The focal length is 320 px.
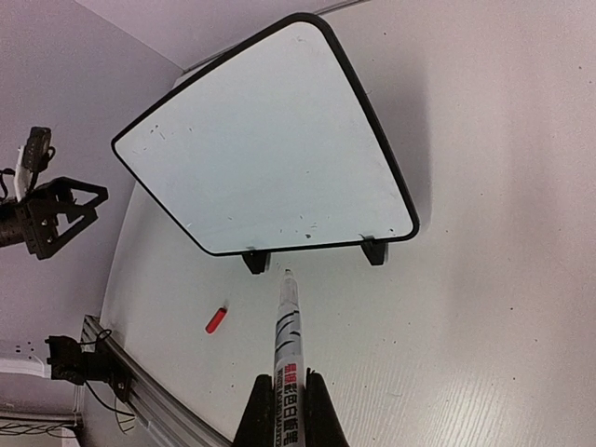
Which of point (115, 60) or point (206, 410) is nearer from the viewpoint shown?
point (206, 410)

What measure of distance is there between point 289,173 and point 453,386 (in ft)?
0.793

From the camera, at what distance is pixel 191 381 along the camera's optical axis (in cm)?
43.7

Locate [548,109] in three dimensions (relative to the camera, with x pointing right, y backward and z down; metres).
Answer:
(0.262, -0.239, -0.118)

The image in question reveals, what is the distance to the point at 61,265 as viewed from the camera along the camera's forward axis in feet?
2.109

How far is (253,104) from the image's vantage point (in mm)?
231

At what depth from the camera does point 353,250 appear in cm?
34.0

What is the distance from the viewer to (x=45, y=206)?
0.297 m

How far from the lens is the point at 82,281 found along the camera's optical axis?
2.252 feet

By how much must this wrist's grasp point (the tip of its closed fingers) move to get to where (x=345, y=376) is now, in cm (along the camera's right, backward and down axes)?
(5.3, -20.9, 10.5)

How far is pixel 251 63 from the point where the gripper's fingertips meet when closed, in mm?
201

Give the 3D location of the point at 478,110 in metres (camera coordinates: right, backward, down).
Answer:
(0.201, -0.290, -0.124)

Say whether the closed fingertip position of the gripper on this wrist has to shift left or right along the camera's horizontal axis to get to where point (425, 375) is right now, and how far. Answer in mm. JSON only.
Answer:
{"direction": "right", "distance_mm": 121}

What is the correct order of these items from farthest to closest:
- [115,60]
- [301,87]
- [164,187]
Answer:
[115,60] > [164,187] > [301,87]

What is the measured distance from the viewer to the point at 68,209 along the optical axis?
322 mm

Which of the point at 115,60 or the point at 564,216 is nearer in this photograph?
the point at 564,216

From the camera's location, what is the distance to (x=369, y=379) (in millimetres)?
286

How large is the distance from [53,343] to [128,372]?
16.5 cm

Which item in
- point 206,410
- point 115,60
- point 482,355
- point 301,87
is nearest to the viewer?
point 301,87

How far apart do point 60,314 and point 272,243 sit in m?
0.649

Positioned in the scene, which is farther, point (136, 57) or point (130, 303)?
point (136, 57)

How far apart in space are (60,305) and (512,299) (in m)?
0.878

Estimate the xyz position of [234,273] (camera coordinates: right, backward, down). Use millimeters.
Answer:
(-80, -442, 67)

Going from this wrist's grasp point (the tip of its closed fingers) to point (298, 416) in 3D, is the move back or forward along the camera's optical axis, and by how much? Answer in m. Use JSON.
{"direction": "back", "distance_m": 0.024}

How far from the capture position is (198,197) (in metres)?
0.350

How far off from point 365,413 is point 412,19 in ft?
1.658

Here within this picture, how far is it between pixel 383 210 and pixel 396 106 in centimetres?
16.5
